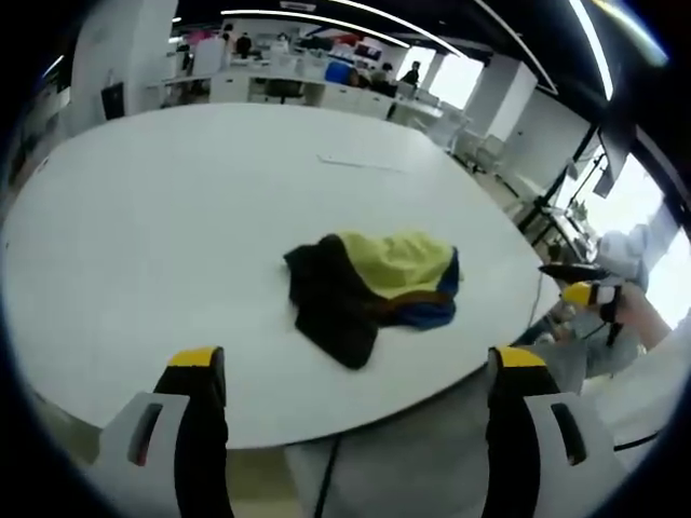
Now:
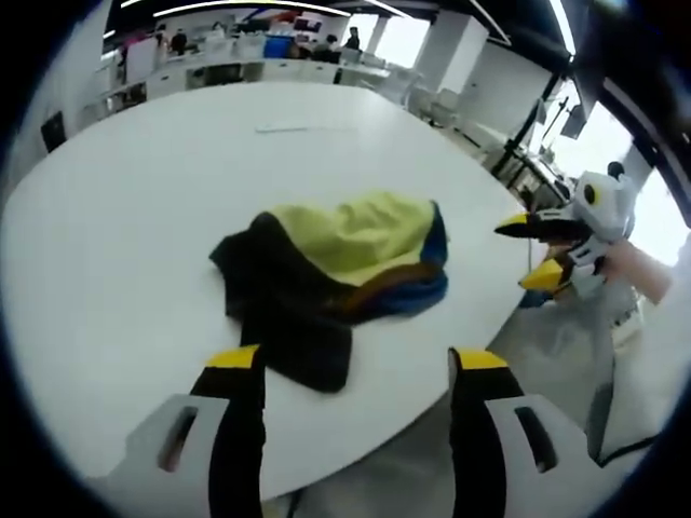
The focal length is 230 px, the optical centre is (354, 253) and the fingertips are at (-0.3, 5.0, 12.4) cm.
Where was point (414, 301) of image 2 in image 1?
[427, 319]
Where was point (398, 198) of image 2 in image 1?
[428, 239]
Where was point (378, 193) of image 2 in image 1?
[413, 233]
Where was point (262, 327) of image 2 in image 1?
[316, 313]
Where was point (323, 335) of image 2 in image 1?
[362, 326]
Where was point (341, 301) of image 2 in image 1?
[375, 307]
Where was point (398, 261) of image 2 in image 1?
[420, 287]
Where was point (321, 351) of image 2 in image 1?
[355, 338]
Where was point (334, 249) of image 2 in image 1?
[376, 269]
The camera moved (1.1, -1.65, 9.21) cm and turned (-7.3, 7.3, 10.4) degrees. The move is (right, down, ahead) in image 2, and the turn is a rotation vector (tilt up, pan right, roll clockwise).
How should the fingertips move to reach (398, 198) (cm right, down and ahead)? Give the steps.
In image 1: (428, 239)
Lens distortion: small
Without the rotation = (428, 239) rotated by (7.3, -7.3, -10.4) degrees = (392, 200)
Disparity in x = 392 - 398 = -6 px, too small to triangulate
Depth by eye ≈ 28.8 cm
Right of the camera ≈ 5.8 cm
Down from the camera ≈ -7.1 cm
From the fingertips = (right, down, depth) - fingertips = (5.8, -7.1, 28.8) - (-0.3, 5.0, 12.4) = (6.1, -12.1, 16.4) cm
Between the fingers? no
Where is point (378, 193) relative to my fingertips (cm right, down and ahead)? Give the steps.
In image 1: (413, 233)
Lens distortion: small
Without the rotation = (413, 233) rotated by (7.3, -7.3, -10.4) degrees = (376, 196)
Disparity in y = 196 - 193 = 3 px, too small to triangulate
Depth by eye ≈ 28.0 cm
Right of the camera = (x - centre x) * depth / focal length = (378 - 354) * 28.0 / 230 = 2.9 cm
Down from the camera = (y - centre y) * depth / focal length = (193 - 253) * 28.0 / 230 = -7.3 cm
From the fingertips = (right, down, depth) - fingertips = (2.9, -7.3, 28.0) - (-0.3, 5.0, 12.4) = (3.2, -12.3, 15.6) cm
Between the fingers? no
